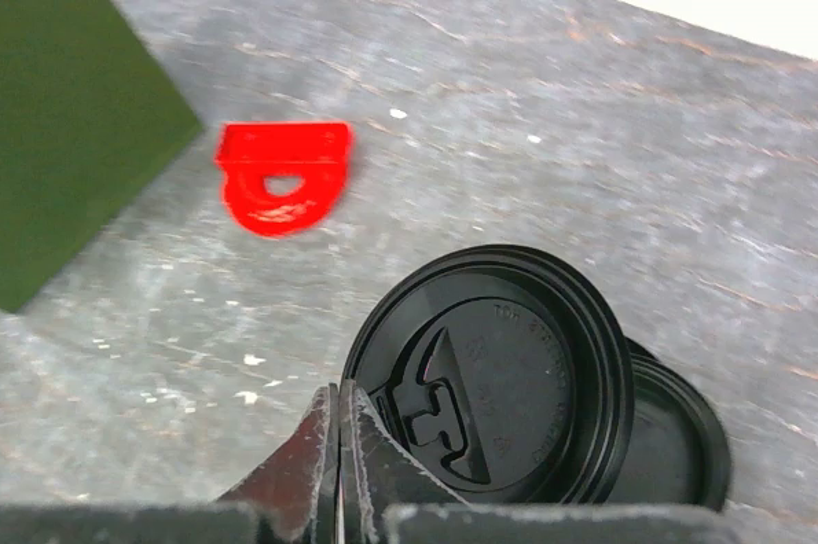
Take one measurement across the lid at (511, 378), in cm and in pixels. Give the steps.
Actual span ≈ 8.6 cm
Edges: (408, 276), (613, 480)
Apparent span = √((613 − 408)² + (480 − 276)²) = 289 px
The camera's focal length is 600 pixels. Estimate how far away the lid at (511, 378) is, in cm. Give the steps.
Depth = focal length × actual span ÷ apparent span = 600 × 8.6 ÷ 289 = 17.9 cm
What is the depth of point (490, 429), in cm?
16.7
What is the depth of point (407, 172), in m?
0.406
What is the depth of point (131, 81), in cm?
40.4
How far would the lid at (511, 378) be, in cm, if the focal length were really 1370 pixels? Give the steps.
Depth = focal length × actual span ÷ apparent span = 1370 × 8.6 ÷ 289 = 40.8 cm
